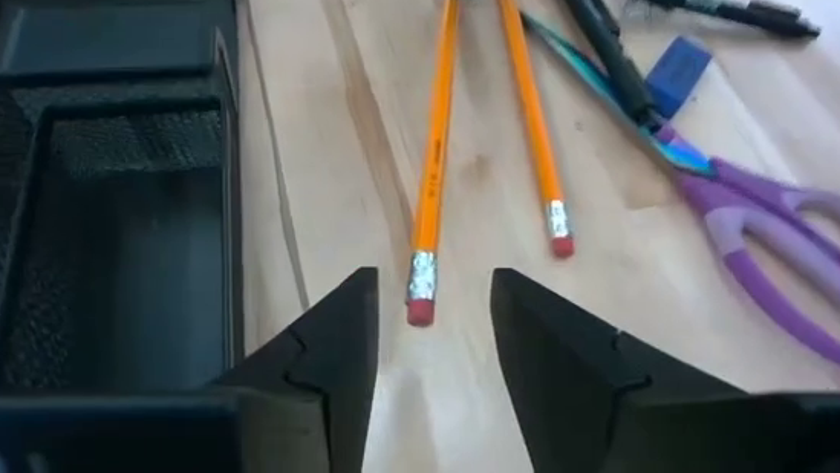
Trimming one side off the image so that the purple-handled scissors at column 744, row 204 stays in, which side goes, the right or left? left
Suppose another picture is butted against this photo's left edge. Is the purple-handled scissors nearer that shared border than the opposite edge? no
